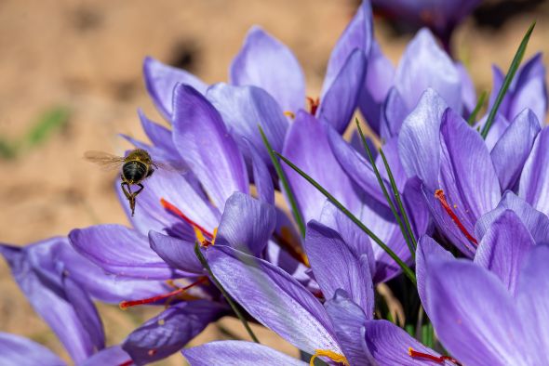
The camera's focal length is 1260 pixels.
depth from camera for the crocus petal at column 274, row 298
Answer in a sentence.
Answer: Seen from the camera, the crocus petal at column 274, row 298 lies at a depth of 0.283 m.
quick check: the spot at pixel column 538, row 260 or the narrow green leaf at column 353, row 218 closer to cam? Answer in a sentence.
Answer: The nearer to the camera, of the spot at pixel column 538, row 260 and the narrow green leaf at column 353, row 218, is the spot at pixel column 538, row 260.
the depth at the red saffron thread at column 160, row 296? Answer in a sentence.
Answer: Along the camera's viewing axis, the red saffron thread at column 160, row 296 is 0.324 m out.
